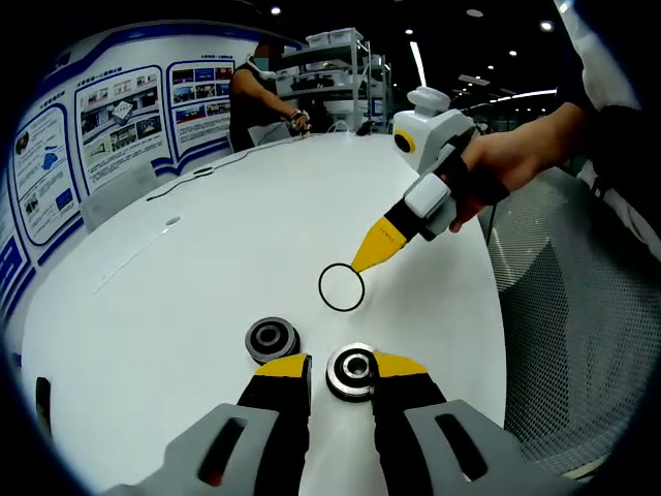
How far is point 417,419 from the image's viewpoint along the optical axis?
0.051 m

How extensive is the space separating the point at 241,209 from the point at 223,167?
55.3cm

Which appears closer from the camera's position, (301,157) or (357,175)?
(357,175)

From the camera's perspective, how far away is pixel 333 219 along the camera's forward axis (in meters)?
0.343

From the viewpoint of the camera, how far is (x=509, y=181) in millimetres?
152

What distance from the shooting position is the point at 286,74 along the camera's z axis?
75.33 inches

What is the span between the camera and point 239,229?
0.336 m

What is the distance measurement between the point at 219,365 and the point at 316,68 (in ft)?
13.082

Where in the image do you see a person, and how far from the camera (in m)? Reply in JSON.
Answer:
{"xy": [258, 93], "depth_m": 1.036}

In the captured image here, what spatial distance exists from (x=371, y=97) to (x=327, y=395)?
328.9 cm

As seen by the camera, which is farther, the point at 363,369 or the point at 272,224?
the point at 272,224

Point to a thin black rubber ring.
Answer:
(341, 287)

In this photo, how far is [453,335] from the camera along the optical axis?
0.166m

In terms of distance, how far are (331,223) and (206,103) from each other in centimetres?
244.5

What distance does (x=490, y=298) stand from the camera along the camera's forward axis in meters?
0.194

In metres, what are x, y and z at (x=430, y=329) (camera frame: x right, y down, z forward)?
(0.085, 0.067, 0.175)

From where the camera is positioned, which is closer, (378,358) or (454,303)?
(378,358)

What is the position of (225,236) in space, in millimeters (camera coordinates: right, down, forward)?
(-177, -29, 323)

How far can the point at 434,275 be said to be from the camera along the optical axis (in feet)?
0.756
